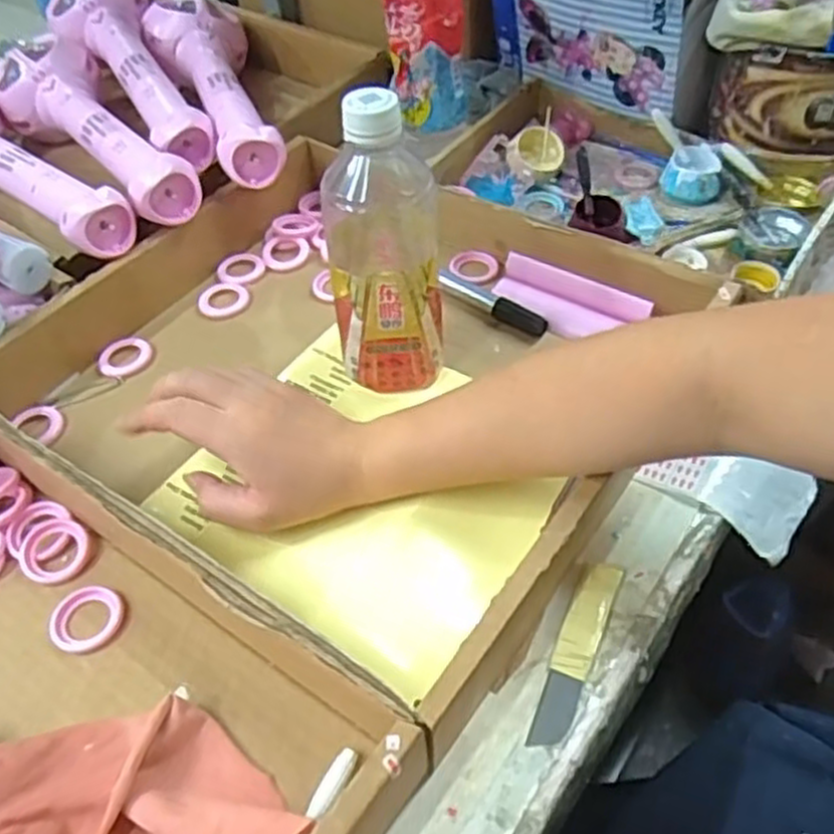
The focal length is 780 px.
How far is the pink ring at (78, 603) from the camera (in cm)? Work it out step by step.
Endpoints: (49, 620), (124, 620)
True span ≈ 4.0 cm
Span in pixels = 124 - 49 = 75 px
Depth = focal length * true span / span in pixels = 780 * 4.0 / 75 = 41.6 cm
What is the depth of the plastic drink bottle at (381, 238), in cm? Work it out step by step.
Endpoints: (370, 86), (391, 392)
True span ≈ 18.0 cm
Span in pixels = sqrt((391 - 370)^2 + (392 - 86)^2) = 307 px
Depth = focal length * true span / span in pixels = 780 * 18.0 / 307 = 45.7 cm
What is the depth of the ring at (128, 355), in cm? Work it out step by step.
Endpoints: (98, 370), (151, 345)
True span ≈ 4.2 cm
Span in pixels = sqrt((151 - 98)^2 + (370 - 345)^2) = 59 px
Depth = focal length * true span / span in pixels = 780 * 4.2 / 59 = 55.5 cm
